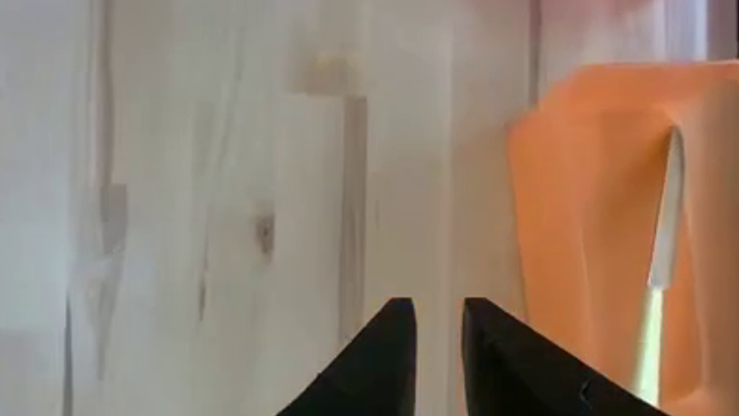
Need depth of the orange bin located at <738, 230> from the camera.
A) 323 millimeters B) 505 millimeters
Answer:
A
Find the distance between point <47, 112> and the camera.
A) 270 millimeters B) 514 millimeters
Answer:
A
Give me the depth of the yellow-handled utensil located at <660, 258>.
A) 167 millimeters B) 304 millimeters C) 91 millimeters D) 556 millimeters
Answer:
B
